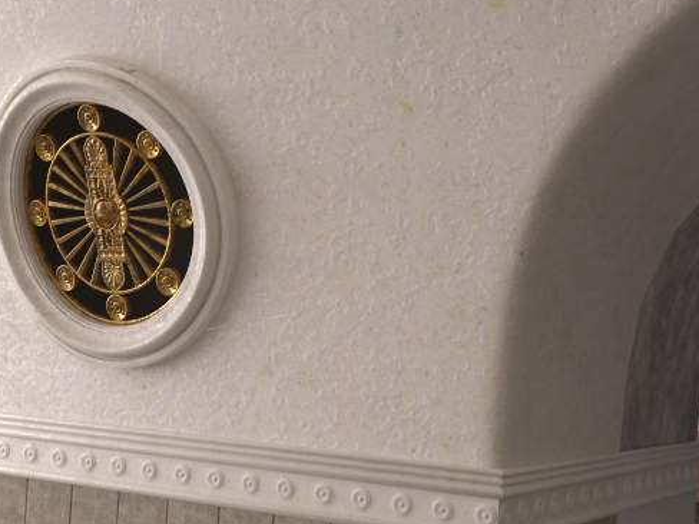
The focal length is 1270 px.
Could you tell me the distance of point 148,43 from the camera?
15.3 feet

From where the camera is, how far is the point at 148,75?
4.72 metres

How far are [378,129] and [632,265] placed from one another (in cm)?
137

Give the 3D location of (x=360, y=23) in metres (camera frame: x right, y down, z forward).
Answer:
(0.03, -0.78, 4.21)

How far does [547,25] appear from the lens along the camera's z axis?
154 inches

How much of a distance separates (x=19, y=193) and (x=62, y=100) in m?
0.52

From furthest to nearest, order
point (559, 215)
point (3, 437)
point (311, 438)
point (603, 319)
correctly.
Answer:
point (3, 437) → point (603, 319) → point (311, 438) → point (559, 215)

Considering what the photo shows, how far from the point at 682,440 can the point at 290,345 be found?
2.49m

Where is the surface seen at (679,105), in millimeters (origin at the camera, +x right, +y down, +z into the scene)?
(1120, -531, 4354)

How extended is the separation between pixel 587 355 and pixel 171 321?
1.62m

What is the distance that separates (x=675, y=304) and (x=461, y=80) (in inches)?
86.0

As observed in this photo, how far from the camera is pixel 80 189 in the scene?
16.6ft

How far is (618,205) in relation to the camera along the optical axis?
4.67 meters

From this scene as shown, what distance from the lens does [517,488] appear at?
172 inches

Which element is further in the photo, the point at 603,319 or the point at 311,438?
the point at 603,319

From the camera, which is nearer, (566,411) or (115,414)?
(566,411)

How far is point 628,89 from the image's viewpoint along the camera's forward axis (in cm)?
398

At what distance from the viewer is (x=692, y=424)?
6.39m

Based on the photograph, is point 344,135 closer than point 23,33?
Yes

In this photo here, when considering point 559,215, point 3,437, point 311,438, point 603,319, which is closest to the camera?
point 559,215

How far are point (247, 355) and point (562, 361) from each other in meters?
1.18

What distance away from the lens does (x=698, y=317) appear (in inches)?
245

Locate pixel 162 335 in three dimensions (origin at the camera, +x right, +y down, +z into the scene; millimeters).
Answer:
(-719, 284, 4869)
